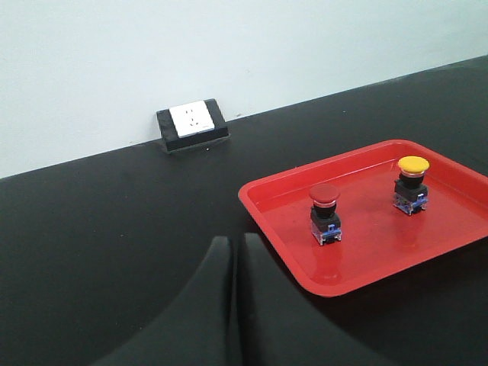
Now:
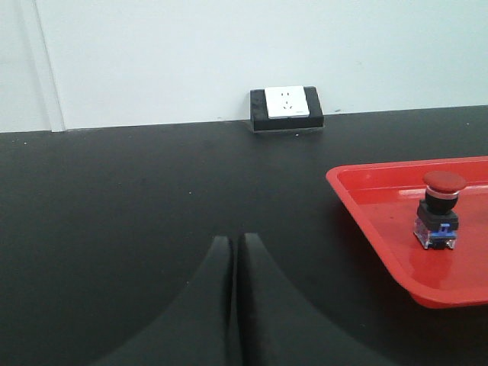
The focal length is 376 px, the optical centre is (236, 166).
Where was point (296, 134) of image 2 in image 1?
[207, 148]
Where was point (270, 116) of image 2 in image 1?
[180, 135]
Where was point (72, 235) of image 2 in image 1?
[18, 309]
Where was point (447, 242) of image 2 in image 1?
[336, 237]
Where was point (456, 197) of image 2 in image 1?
[335, 204]
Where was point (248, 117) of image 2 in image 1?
[159, 137]
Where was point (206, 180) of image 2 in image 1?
[133, 217]
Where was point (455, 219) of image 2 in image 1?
[337, 219]
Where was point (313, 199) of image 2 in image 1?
[231, 217]
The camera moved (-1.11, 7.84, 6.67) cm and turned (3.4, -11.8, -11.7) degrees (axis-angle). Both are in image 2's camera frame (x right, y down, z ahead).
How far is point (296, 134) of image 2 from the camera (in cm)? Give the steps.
Same point in image 1: (207, 148)
Lens distortion: small
Corrected for the turn = (207, 148) rotated by (-3.4, 11.8, 11.7) degrees = (286, 173)
Shift in y = 173 − 134 = 39 px
Pixels from centre = 173 − 166 = 7 px
Depth = (focal length × move down − pixels from centre × move ahead) ÷ shift = (376 × 7.84 − 7 × 6.67) ÷ 39 = (2947.84 − 46.69) ÷ 39 = 2901.15 ÷ 39 = 74.4 cm
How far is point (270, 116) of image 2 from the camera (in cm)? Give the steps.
Same point in image 1: (180, 135)
Lens distortion: small
Corrected for the turn = (180, 135) rotated by (-3.4, 11.8, 11.7) degrees = (263, 155)
Shift in y = 155 − 116 = 39 px
Pixels from centre = 155 − 166 = -11 px
Depth = (focal length × move down − pixels from centre × move ahead) ÷ shift = (376 × 7.84 − (-11) × 6.67) ÷ 39 = (2947.84 − (-73.37)) ÷ 39 = 3021.21 ÷ 39 = 77.5 cm
